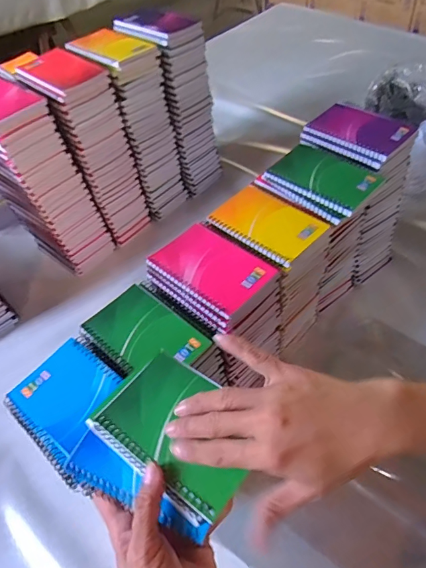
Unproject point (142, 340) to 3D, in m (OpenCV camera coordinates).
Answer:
(-0.075, 0.061, 0.443)

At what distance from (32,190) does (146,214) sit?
22.8 centimetres

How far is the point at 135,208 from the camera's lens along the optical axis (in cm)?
80.0

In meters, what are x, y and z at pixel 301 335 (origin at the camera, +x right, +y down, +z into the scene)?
(0.136, 0.078, 0.618)

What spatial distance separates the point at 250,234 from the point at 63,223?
36.3cm

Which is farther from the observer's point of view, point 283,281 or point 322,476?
point 283,281

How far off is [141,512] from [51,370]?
0.20m

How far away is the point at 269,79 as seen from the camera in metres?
1.48

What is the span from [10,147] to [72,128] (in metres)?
0.09

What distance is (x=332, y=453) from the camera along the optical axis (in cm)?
25.3

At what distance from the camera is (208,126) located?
82.4 centimetres

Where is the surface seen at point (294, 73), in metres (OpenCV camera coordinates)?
(0.276, -0.702, 1.427)

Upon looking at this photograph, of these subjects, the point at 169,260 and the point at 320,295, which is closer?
the point at 169,260

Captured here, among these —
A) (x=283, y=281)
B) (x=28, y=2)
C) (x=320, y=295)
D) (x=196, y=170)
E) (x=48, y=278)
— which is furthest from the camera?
(x=28, y=2)

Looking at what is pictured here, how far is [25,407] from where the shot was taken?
40.2cm

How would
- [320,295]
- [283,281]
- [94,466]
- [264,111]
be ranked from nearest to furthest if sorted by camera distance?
1. [94,466]
2. [283,281]
3. [320,295]
4. [264,111]

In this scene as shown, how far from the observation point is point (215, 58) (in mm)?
1526

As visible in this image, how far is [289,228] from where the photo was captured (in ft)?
1.59

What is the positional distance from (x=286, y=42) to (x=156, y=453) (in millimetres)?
1466

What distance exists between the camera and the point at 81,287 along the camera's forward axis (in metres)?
0.75

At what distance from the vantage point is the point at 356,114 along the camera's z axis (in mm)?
582

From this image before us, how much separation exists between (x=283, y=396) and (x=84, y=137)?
0.55m

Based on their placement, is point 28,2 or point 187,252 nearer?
point 187,252
